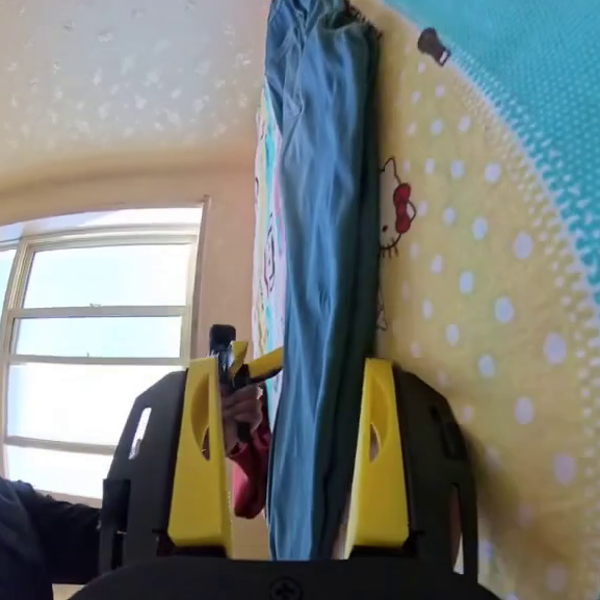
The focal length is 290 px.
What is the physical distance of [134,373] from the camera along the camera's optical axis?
56.88 inches

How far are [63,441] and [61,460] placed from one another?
0.120 metres

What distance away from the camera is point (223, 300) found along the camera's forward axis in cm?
141.7

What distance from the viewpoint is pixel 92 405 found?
1.345m

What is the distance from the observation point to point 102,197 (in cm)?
156.2

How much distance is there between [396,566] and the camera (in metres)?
0.038

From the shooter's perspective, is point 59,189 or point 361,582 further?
point 59,189

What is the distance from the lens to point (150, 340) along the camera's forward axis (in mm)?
1528

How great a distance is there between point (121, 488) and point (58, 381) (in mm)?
1971

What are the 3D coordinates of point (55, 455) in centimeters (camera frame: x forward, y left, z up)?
(118.8, 150.0, -85.3)

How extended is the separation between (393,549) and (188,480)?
54mm

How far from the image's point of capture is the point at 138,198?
157.8 cm

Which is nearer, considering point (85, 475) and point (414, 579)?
point (414, 579)

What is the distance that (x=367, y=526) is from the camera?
2.05 inches

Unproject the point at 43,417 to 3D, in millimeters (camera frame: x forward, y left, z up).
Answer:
(1259, 1609, -630)

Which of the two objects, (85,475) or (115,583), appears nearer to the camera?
(115,583)

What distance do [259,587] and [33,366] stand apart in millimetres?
2175

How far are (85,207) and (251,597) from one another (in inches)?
84.20

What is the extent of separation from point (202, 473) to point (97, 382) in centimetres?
181.1

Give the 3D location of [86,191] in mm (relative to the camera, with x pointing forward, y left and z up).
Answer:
(1573, 1365, 794)

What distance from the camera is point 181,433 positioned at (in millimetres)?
74
